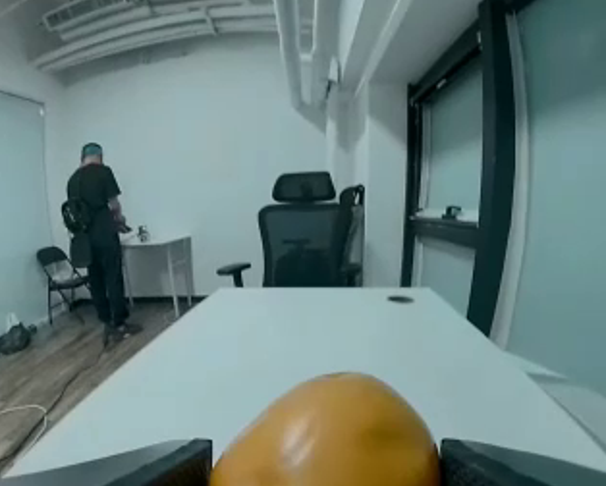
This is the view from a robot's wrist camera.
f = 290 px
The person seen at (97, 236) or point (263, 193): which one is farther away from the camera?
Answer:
Point (263, 193) is further away.
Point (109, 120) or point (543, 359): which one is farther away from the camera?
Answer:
Point (109, 120) is further away.
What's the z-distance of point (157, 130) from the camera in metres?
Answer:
2.92 meters, roughly.
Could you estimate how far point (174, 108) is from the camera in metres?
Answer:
Maybe 2.90 meters.
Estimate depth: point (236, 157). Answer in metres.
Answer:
It's 2.96 meters away.
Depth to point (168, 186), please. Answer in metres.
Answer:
About 2.99 meters from the camera.
